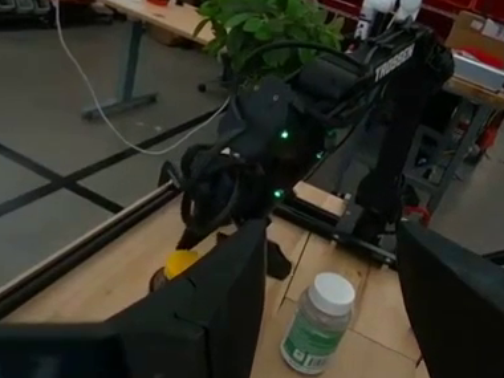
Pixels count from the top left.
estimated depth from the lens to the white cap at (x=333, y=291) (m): 0.473
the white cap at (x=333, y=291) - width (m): 0.047
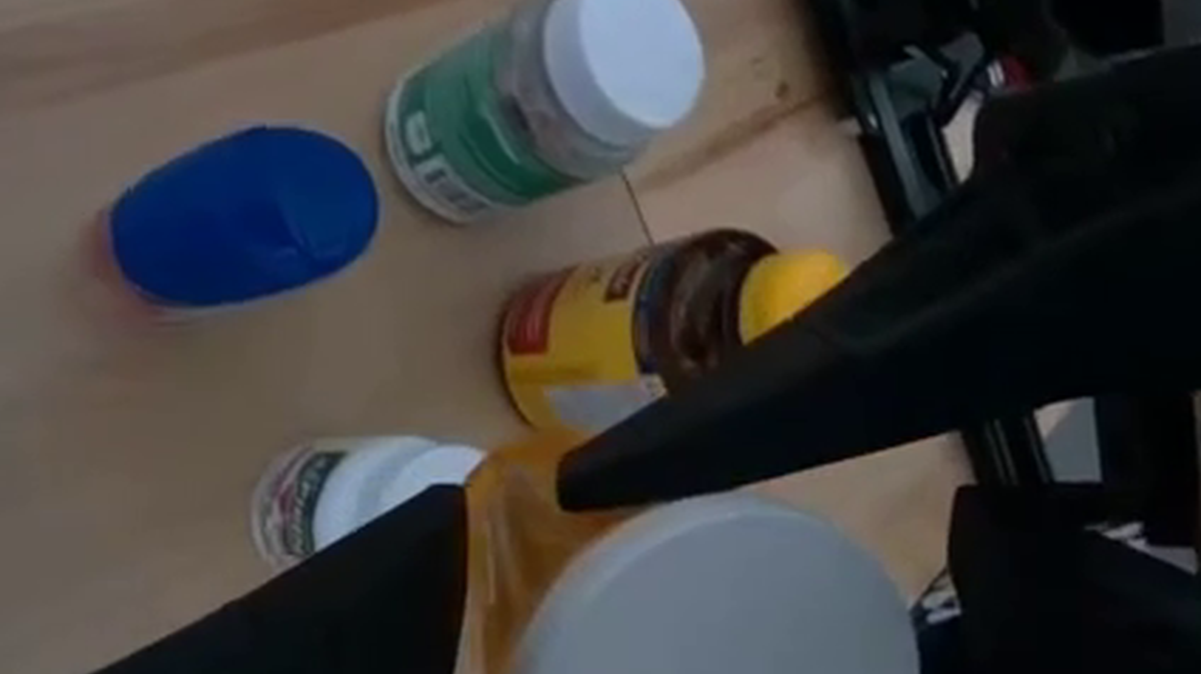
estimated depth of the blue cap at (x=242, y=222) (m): 0.213
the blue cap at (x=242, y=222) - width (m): 0.038
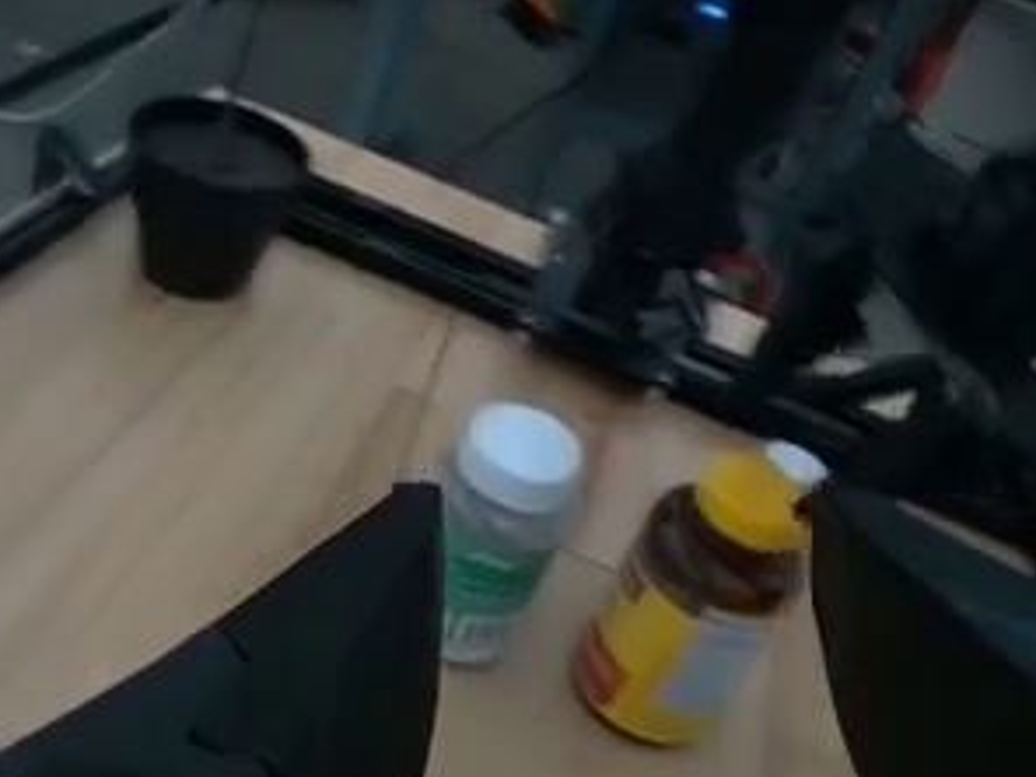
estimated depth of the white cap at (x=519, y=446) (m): 0.474
